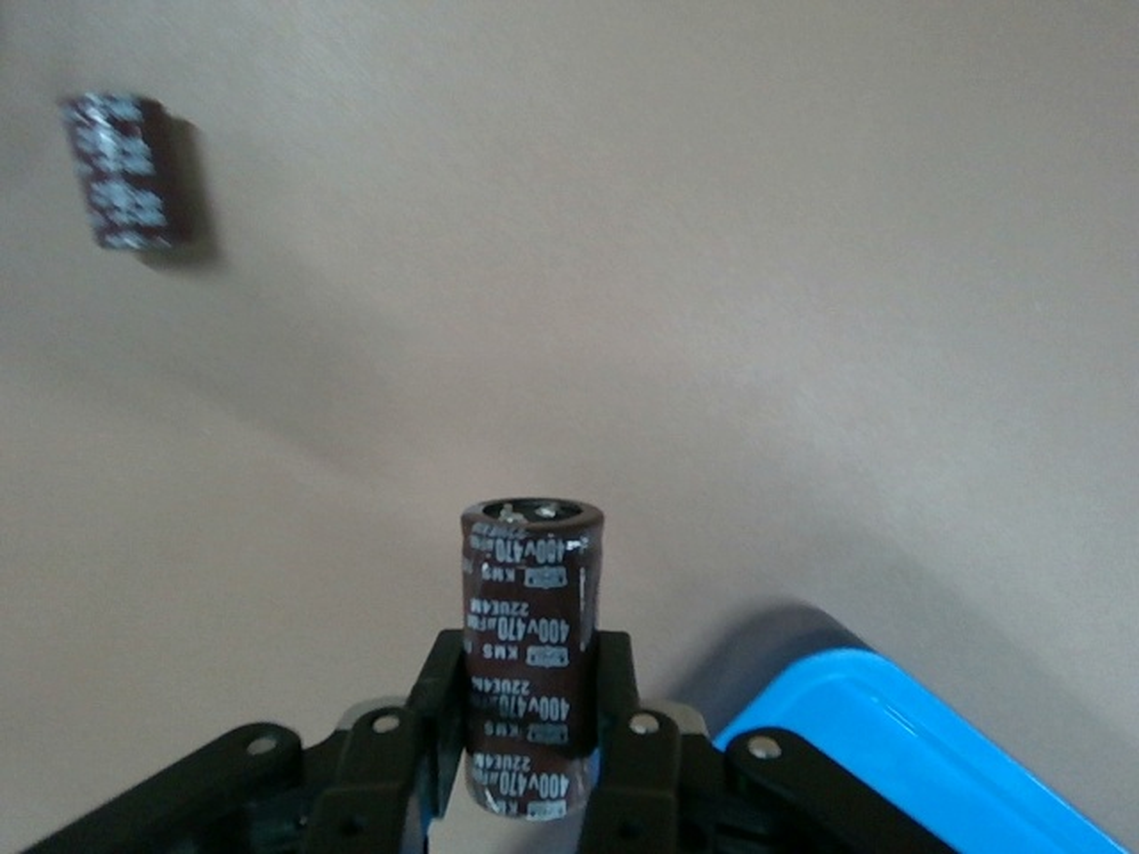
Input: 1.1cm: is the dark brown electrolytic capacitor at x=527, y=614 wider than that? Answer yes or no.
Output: Yes
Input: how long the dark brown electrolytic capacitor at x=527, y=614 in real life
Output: My estimate is 6.4cm.
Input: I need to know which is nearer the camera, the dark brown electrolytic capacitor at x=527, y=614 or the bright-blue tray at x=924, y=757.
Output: It's the dark brown electrolytic capacitor.
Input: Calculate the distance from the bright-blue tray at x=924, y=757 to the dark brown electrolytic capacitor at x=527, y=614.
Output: About 31.4cm apart.
